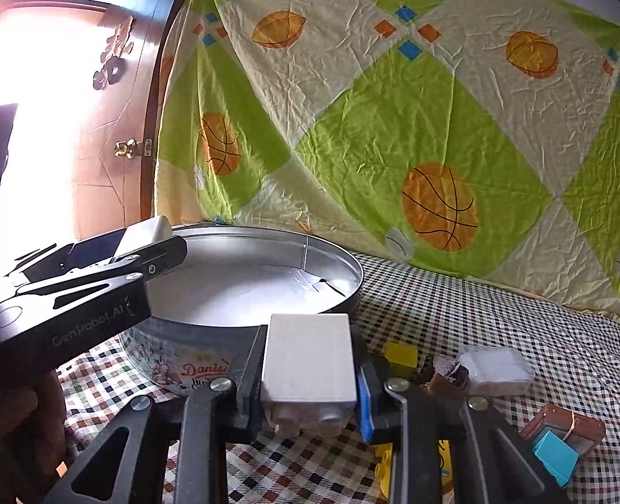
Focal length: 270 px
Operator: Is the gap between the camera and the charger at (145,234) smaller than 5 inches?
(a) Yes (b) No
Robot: (b)
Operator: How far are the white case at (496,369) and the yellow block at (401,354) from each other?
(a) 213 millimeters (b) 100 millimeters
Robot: (b)
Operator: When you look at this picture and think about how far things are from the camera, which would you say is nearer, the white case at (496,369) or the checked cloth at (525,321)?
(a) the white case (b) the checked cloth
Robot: (a)
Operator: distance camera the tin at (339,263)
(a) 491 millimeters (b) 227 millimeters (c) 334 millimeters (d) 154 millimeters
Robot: (c)
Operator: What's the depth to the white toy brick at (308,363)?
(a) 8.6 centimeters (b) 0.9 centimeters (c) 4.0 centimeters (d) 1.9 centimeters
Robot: (a)
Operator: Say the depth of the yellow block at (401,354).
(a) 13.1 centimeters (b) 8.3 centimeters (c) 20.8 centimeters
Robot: (c)
